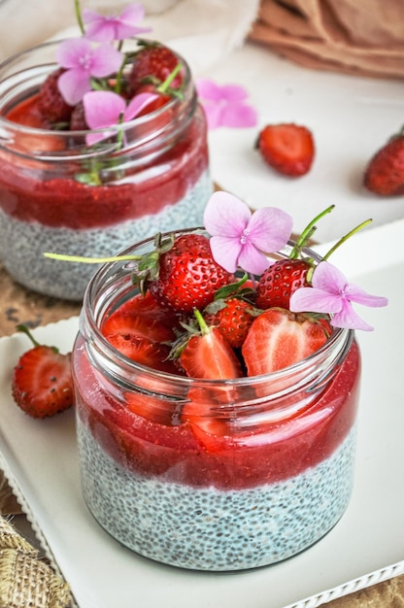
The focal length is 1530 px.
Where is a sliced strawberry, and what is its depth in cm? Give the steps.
Location: (281, 341)
Endpoints: (243, 356), (321, 324)
Size in pixels = √((321 - 243)² + (356 - 324)²) = 84 px
True size ≈ 2.2 cm
Distance from the camera = focal length · true size / size in pixels = 1530 · 2.2 / 84 = 40.1 cm
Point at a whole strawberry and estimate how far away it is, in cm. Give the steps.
Location: (42, 380)
Endpoints: (23, 325), (47, 416)
Size in pixels = √((47 - 23)² + (416 - 325)²) = 94 px
True size ≈ 2.9 cm
Distance from the camera = focal length · true size / size in pixels = 1530 · 2.9 / 94 = 47.2 cm
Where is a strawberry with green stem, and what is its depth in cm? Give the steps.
Location: (287, 271)
Endpoints: (264, 308), (331, 205)
Size in pixels = √((331 - 264)² + (308 - 205)²) = 123 px
True size ≈ 3.3 cm
Distance from the camera = focal length · true size / size in pixels = 1530 · 3.3 / 123 = 41.0 cm
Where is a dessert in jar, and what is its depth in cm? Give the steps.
Location: (216, 402)
Endpoints: (213, 195), (224, 568)
Size in pixels = √((224 - 213)² + (568 - 195)²) = 373 px
True size ≈ 10.1 cm
Distance from the camera = focal length · true size / size in pixels = 1530 · 10.1 / 373 = 41.4 cm
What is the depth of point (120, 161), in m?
0.53
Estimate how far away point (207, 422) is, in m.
0.40
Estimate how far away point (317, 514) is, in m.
0.43
